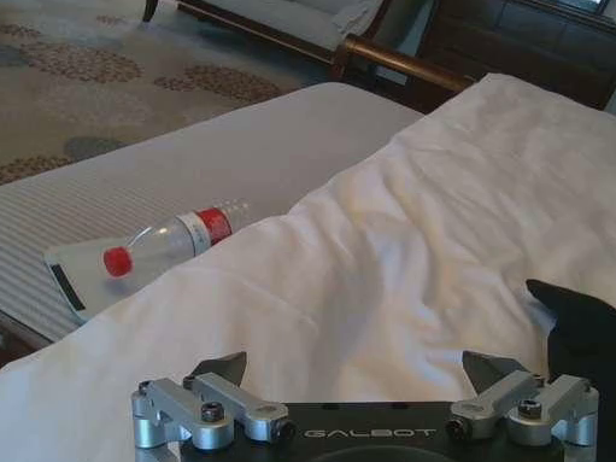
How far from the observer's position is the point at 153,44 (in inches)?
113.43

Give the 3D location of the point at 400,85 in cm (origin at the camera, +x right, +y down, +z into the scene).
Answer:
(64.3, -101.0, 332.0)

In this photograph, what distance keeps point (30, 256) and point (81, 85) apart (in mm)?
1803

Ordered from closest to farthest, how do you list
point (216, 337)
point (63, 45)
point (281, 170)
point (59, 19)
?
point (216, 337) < point (281, 170) < point (63, 45) < point (59, 19)

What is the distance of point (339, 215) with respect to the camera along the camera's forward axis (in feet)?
1.42

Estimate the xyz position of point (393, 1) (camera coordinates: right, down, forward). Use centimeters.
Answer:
(46.3, -123.6, 260.2)

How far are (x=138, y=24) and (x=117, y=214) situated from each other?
2911mm

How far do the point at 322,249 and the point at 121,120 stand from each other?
1785mm

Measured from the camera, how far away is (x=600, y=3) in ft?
8.98

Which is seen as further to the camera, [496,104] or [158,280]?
[496,104]

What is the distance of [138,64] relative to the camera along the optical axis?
252.5 cm

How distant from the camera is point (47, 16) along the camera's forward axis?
2.79m

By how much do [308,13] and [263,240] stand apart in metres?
2.93

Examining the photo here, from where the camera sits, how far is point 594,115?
1.27 m

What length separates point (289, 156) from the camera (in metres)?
0.98

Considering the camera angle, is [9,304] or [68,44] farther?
[68,44]

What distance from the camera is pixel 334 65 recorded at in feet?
5.44

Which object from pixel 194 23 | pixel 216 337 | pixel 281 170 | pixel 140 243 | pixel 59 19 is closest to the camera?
pixel 216 337

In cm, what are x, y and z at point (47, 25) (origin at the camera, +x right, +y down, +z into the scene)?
(-138.6, -109.1, 264.2)

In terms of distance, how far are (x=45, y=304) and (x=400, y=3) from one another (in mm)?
2654

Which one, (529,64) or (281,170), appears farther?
(529,64)

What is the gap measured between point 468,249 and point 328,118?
840 millimetres

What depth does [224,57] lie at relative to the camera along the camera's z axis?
3.03m
